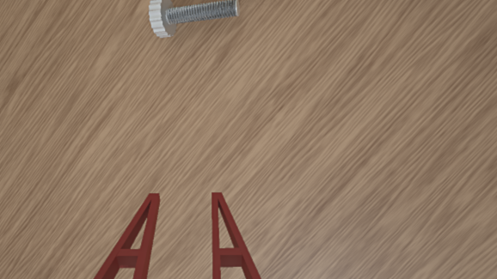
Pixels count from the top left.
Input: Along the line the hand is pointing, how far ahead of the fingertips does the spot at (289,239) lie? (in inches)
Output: 3.3 in
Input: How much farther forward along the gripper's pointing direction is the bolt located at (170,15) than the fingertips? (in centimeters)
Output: 20.9 cm
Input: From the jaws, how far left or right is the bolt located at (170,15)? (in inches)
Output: 1.1 in left
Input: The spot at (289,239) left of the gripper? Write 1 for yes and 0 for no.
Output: 0
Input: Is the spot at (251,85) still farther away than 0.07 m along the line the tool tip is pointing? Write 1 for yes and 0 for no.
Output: 1
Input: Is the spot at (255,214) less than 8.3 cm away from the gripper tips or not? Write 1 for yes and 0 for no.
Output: 0
